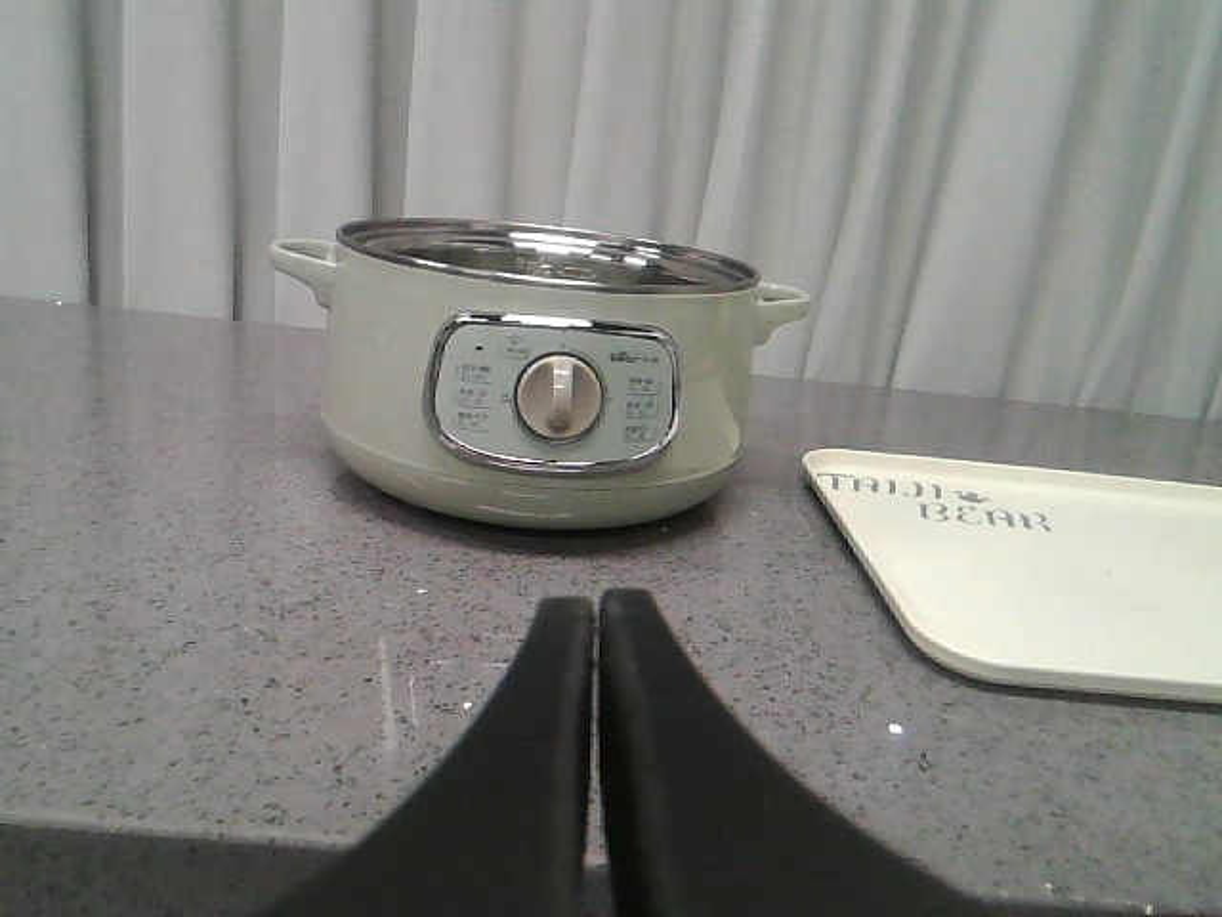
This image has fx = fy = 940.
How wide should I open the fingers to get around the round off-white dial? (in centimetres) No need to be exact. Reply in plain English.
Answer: The true width of the round off-white dial is 4 centimeters.
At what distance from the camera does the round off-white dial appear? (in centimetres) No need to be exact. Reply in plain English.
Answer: Seen from the camera, the round off-white dial lies at a depth of 42 centimeters.
